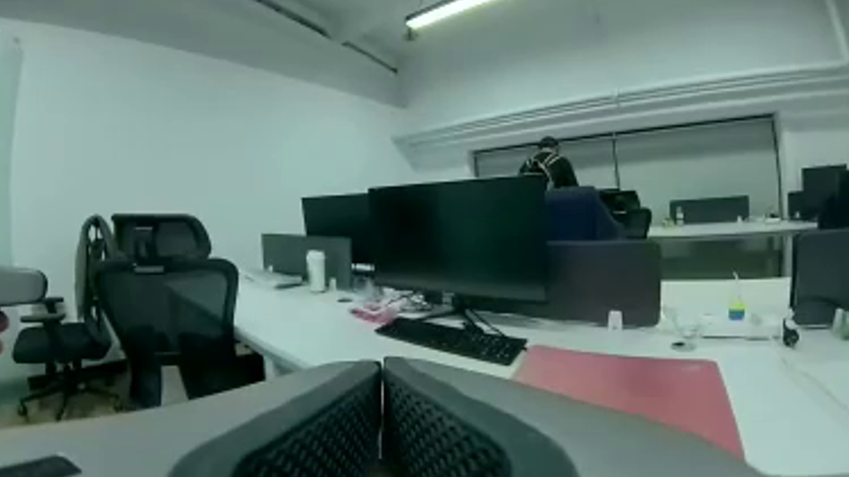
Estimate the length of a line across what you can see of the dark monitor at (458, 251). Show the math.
Physical size ≈ 34.4 cm
Edge pixels: (458, 182), (458, 294)
Size in the image = 294 - 182 = 112 px
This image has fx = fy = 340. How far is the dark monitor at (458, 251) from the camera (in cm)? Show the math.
Depth = focal length × physical size / size in the image = 340 × 34.4 / 112 = 104.4 cm
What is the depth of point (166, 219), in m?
0.95
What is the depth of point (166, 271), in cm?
93.0
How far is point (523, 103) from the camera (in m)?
3.85
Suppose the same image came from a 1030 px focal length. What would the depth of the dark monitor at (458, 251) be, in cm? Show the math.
Depth = focal length × physical size / size in the image = 1030 × 34.4 / 112 = 316.4 cm
